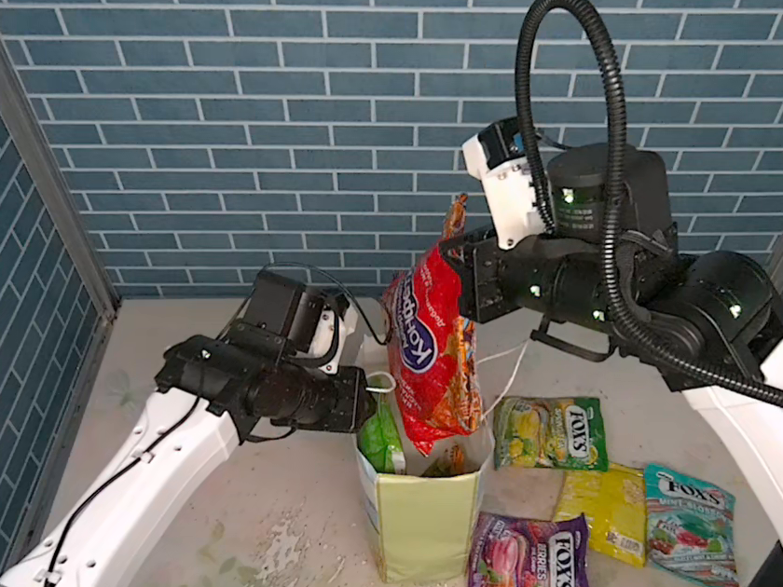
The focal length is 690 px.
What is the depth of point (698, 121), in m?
1.007
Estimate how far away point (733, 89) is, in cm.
96.9
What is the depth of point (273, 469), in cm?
100.4
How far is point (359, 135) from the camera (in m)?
1.020
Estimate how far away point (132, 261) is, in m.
1.206
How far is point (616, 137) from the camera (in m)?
0.381
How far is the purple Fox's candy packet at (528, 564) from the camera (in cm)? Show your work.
Edges: (467, 561), (589, 566)
Real size ≈ 15.6 cm
Size in the image = √((589 − 467)² + (566 − 561)²) = 122 px
Depth = focal length × real size / size in the image = 690 × 15.6 / 122 = 88.2 cm
